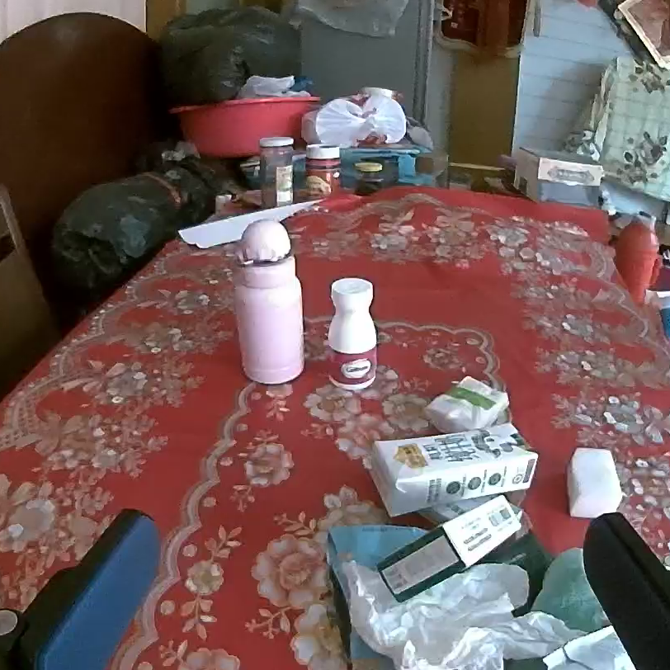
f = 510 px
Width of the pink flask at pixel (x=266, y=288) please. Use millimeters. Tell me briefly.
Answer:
Something like 67 millimeters.
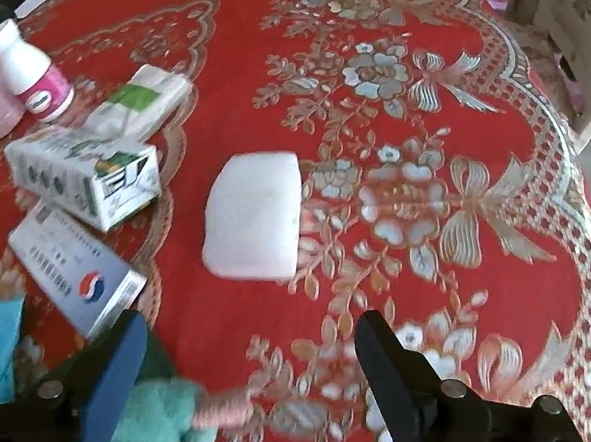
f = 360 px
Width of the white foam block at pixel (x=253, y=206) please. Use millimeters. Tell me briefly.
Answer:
Something like 44 millimeters.
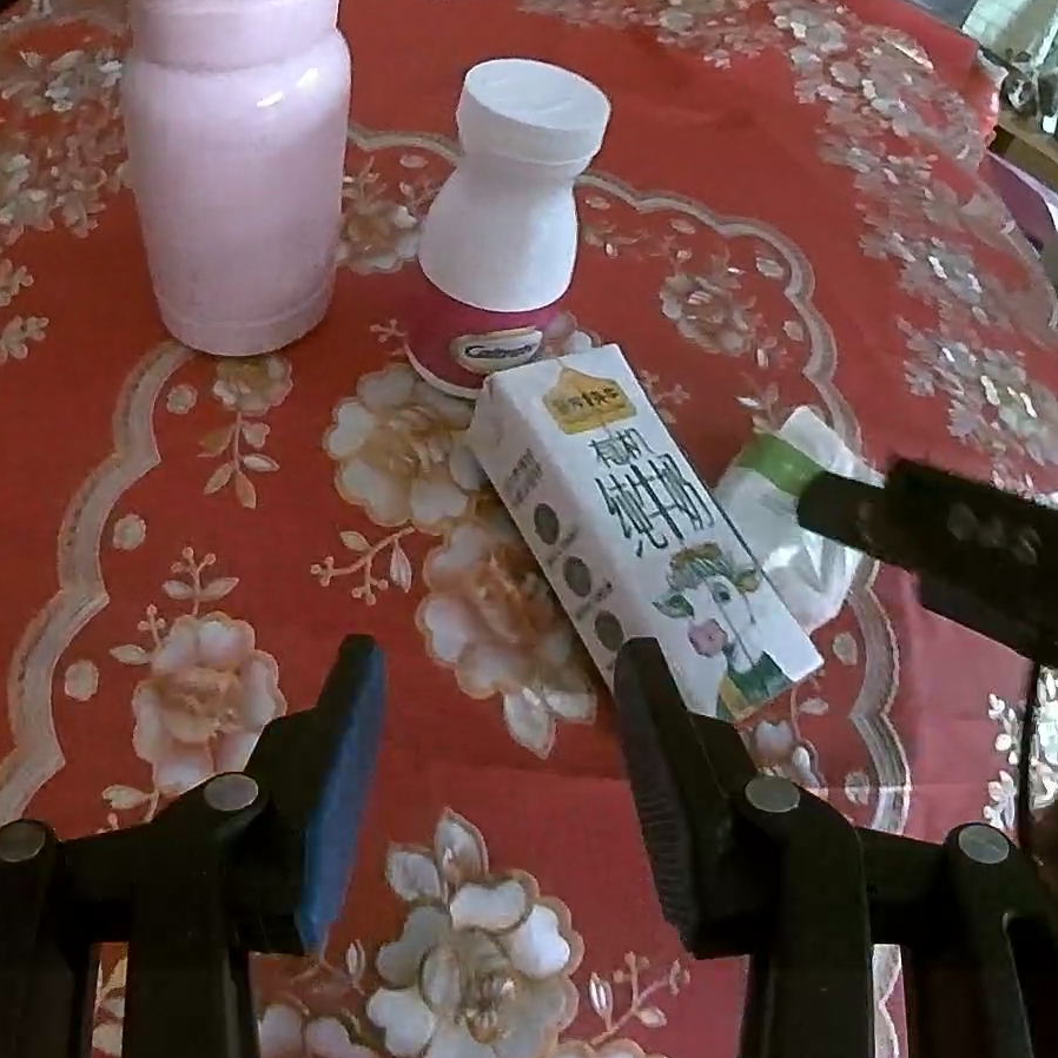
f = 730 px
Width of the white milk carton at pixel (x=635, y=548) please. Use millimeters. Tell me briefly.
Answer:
Something like 51 millimeters.
